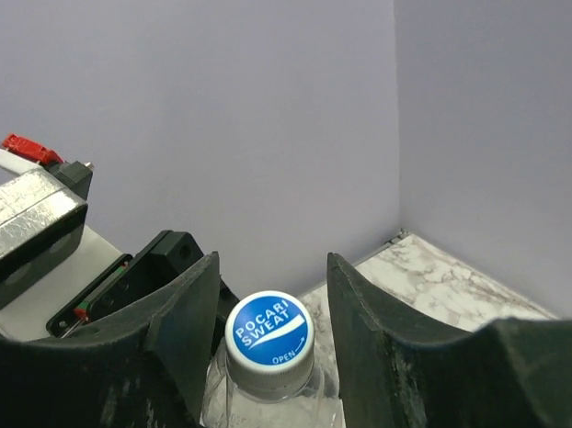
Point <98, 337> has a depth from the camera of 6.9 cm.
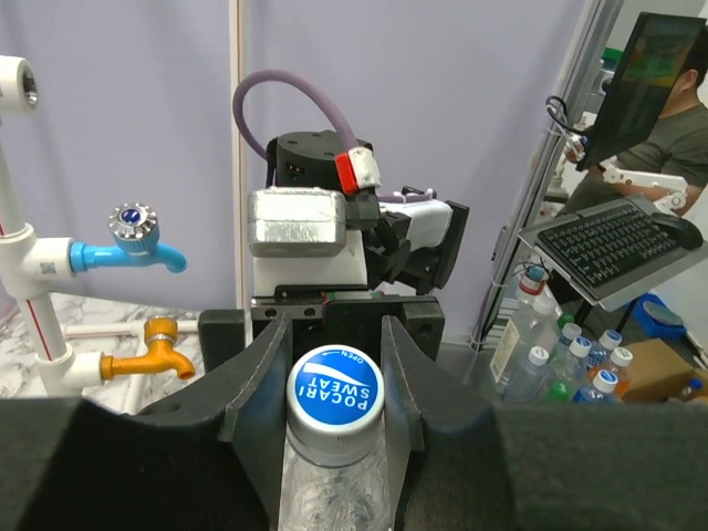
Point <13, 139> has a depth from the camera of 82.4 cm.
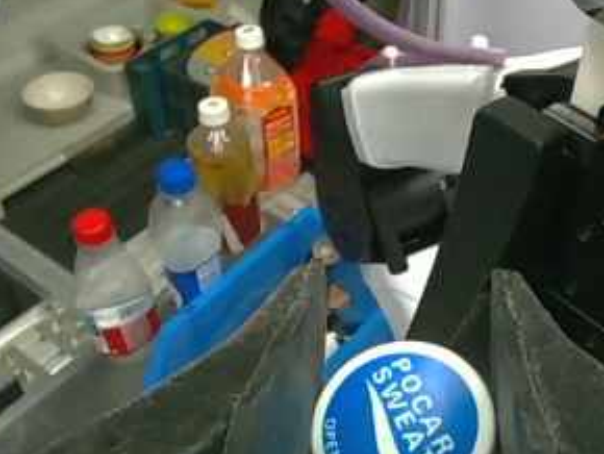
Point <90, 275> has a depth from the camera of 79.9 cm.
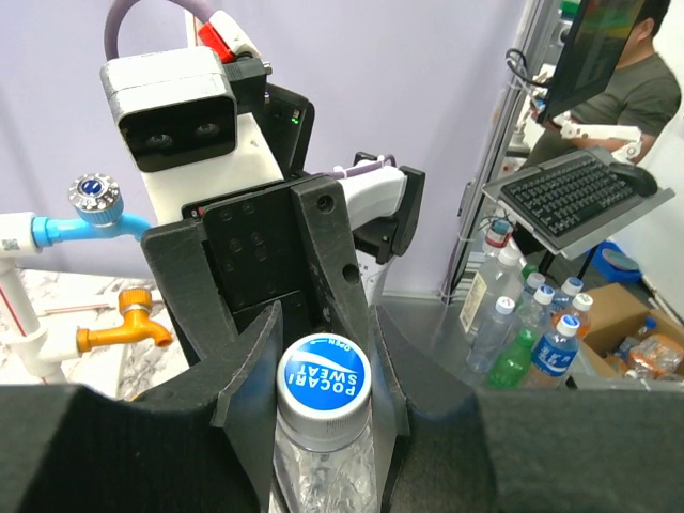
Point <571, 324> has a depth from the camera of 71.0 cm.
